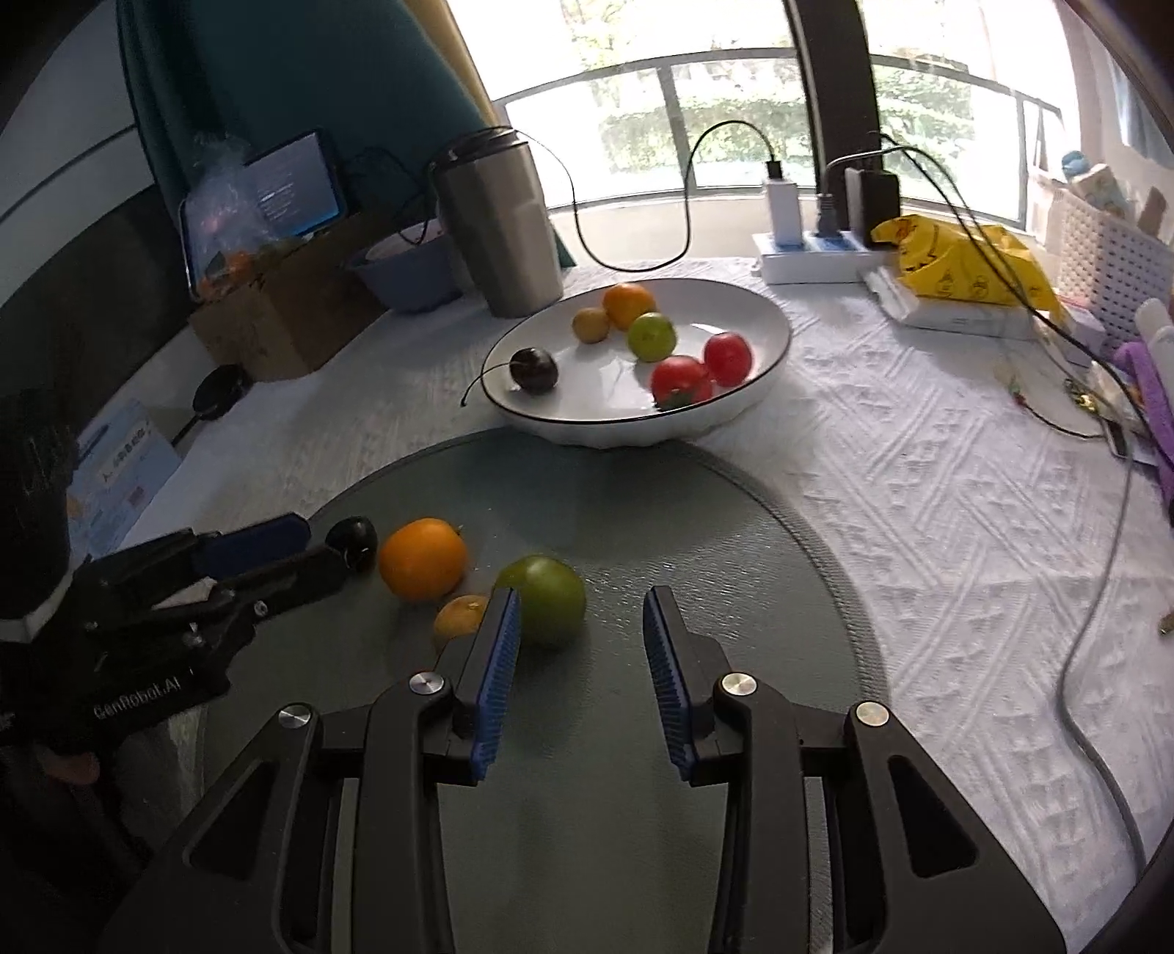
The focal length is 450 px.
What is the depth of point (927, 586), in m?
0.12
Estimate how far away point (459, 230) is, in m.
0.33
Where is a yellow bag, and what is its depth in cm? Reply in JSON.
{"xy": [939, 260], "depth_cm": 19.2}
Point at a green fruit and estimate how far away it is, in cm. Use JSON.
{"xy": [552, 594], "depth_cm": 13.9}
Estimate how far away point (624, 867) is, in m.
0.09
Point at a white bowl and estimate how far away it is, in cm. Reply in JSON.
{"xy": [601, 402], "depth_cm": 24.0}
